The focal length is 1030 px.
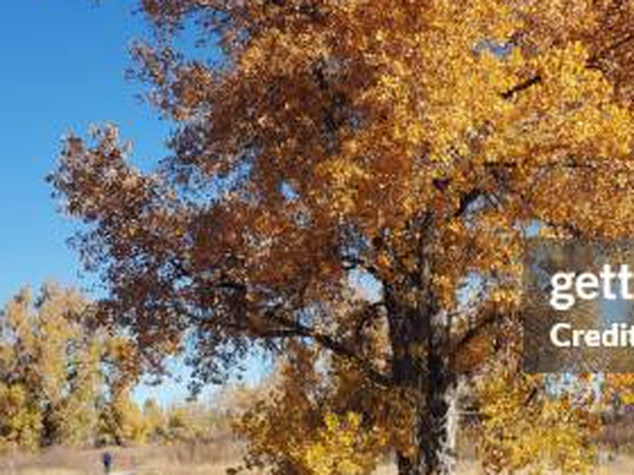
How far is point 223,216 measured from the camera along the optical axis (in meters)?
20.0

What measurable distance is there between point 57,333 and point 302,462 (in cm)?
6563

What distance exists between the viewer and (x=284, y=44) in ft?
56.6

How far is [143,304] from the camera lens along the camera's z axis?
22.2m

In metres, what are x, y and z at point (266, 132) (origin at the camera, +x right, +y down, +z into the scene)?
(-0.94, -1.97, 19.22)

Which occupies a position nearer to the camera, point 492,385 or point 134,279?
point 492,385

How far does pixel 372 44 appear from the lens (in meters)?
15.8

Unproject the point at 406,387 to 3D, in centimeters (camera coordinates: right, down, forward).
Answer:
(177, 293, 2057)

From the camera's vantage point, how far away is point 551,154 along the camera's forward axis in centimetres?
1565

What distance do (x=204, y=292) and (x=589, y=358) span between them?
8209 mm

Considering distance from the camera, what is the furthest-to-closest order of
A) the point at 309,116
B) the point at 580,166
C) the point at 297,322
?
1. the point at 297,322
2. the point at 309,116
3. the point at 580,166

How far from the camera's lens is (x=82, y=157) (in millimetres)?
22339

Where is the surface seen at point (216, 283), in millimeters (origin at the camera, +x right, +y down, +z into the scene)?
(-2067, 929, 21785)

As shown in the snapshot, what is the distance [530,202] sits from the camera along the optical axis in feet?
54.2

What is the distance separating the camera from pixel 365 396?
21.8 meters

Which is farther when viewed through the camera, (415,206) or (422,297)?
(422,297)

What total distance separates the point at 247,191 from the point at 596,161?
23.2 feet

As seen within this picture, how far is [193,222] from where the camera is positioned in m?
20.9

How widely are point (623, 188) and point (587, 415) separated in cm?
421

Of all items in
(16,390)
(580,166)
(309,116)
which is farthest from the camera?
(16,390)

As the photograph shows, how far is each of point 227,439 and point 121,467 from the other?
11.1 meters

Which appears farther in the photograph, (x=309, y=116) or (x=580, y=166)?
(x=309, y=116)

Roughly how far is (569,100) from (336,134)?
5252 mm
